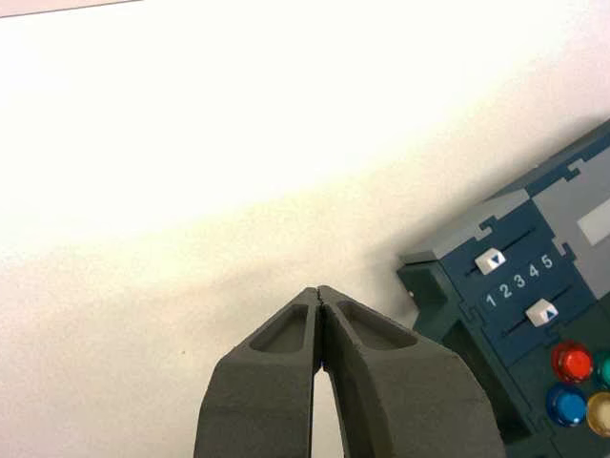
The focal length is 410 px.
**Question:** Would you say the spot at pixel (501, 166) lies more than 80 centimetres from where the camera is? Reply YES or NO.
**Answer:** NO

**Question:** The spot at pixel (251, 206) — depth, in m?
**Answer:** 0.404 metres

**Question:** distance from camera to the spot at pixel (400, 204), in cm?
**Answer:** 42.5 centimetres

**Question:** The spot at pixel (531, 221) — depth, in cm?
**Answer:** 34.8 centimetres

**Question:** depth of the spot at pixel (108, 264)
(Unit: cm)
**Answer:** 37.7 centimetres

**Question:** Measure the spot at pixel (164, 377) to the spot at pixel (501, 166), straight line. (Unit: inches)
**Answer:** 15.8 inches

